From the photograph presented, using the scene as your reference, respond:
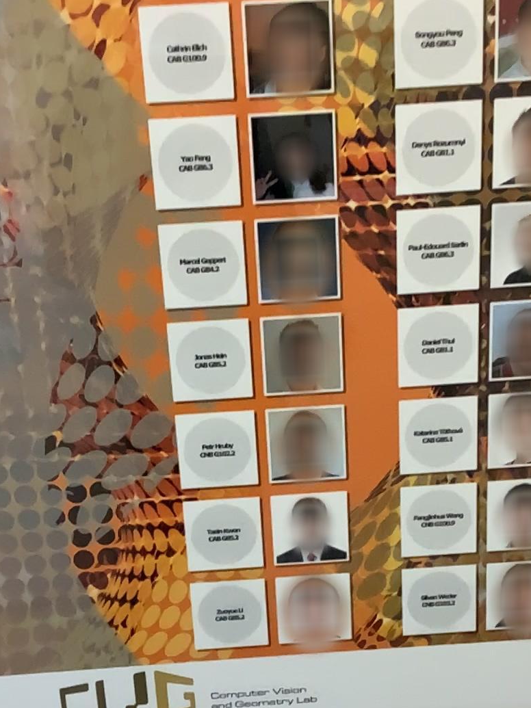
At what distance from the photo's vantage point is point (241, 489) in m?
1.05

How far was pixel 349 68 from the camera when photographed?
0.96m

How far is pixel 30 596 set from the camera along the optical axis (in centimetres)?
107

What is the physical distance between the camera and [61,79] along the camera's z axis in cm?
95

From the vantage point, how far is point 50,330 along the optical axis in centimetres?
100

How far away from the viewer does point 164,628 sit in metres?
1.08

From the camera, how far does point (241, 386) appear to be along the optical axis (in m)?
1.02

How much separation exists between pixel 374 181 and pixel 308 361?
173 mm

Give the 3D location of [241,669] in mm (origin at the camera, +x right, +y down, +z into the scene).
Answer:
(-25, 322, 1099)

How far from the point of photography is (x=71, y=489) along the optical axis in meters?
1.05

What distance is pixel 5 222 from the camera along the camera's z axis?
0.98 meters

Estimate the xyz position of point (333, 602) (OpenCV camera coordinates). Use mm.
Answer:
(68, 249, 1083)

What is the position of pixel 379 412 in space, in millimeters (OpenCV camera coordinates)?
(108, 55, 1032)
